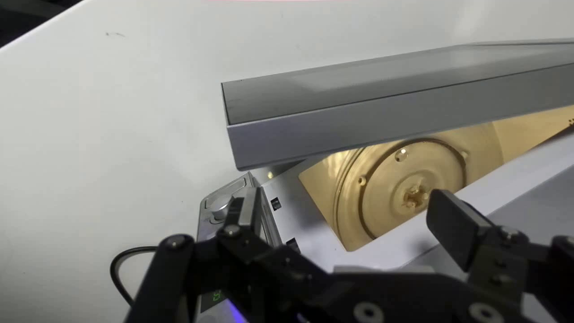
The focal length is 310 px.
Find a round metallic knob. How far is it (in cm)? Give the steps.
Position in the image: (220, 205)
Endpoints: (214, 219), (224, 194)
Span in the image = sqrt((224 - 214)**2 + (219 - 194)**2) = 27 px
Real span ~ 3.1 cm
Distance from the camera = focal length * real span / span in the image = 310 * 3.1 / 27 = 35.6 cm
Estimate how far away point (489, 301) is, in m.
0.07
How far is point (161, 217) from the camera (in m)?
0.44
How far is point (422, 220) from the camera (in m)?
0.24
